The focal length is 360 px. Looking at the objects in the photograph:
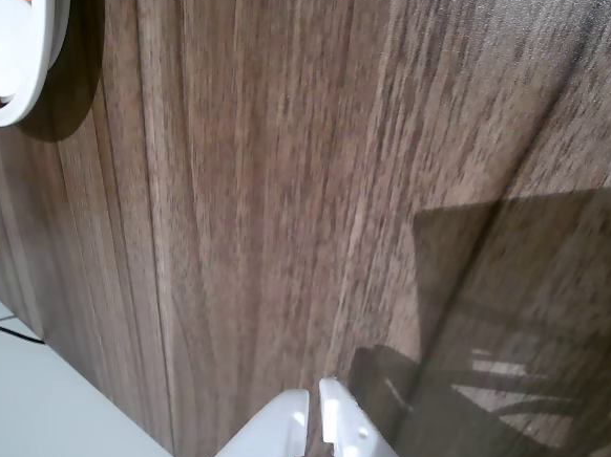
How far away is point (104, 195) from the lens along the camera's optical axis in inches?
7.87

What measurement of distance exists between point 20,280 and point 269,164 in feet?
1.100

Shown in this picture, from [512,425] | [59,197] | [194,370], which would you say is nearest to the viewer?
[512,425]

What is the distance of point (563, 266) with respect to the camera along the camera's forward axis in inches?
3.68

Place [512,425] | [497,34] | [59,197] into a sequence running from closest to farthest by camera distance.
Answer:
[497,34]
[512,425]
[59,197]

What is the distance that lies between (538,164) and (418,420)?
0.301 ft

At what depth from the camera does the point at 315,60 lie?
4.45 inches

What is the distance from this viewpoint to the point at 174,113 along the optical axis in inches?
5.94

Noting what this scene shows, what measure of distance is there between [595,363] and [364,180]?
0.249 feet

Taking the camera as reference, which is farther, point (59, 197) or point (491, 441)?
point (59, 197)

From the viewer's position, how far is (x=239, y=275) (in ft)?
0.517

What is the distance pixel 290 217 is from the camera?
134mm

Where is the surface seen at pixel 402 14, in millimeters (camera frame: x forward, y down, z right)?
(98, -53, 24)

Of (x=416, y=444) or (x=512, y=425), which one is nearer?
(x=512, y=425)

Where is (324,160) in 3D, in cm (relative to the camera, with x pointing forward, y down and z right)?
(12.1, -2.2, 0.6)

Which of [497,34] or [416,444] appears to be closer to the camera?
[497,34]

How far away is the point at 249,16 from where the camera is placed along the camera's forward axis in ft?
0.396

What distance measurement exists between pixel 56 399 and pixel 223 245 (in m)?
0.288

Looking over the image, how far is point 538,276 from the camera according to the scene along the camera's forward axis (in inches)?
3.81

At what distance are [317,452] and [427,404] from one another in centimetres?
7.0

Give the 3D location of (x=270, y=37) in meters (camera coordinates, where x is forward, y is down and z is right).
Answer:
(0.119, -0.059, -0.011)

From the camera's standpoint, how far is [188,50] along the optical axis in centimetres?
13.8

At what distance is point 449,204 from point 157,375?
21.6cm
